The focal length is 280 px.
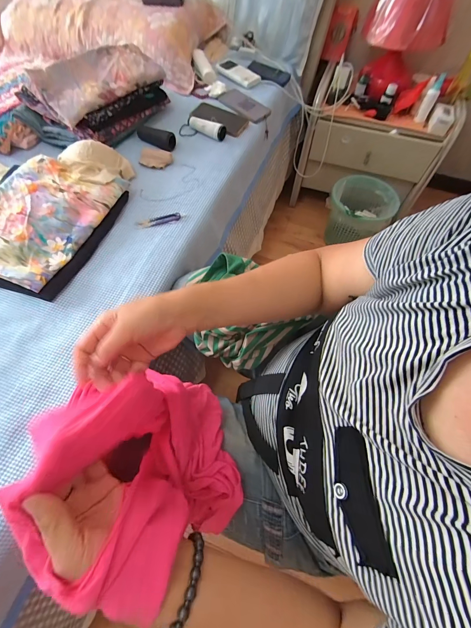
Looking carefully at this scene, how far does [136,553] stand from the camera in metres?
0.223

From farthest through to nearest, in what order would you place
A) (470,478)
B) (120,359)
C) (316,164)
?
(316,164) → (120,359) → (470,478)

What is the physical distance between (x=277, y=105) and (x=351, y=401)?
0.992 meters

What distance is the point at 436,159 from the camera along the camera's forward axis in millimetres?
1007

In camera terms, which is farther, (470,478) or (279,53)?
(279,53)

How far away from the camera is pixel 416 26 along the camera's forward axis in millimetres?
842

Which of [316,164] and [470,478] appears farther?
[316,164]

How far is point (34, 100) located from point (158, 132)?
29.5 centimetres

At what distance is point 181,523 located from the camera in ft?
0.882

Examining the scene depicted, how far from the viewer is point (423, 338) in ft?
0.756

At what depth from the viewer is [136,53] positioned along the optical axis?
2.411ft

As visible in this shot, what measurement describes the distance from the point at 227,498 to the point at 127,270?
438 millimetres

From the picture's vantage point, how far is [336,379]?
11.05 inches

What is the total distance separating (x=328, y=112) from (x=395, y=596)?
1254mm

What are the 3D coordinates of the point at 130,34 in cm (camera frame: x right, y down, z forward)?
(-31.3, -83.7, 83.2)

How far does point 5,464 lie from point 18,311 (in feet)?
0.825

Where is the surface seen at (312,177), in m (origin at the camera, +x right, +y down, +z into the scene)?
(0.330, -0.588, 1.199)

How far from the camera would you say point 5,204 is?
0.551m

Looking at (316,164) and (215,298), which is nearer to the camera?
(215,298)

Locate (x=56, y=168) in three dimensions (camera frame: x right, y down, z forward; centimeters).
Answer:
(-37.9, -30.8, 59.1)

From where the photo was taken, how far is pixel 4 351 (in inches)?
18.30

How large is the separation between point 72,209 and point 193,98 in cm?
56.9

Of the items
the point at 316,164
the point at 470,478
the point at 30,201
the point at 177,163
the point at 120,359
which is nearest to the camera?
the point at 470,478
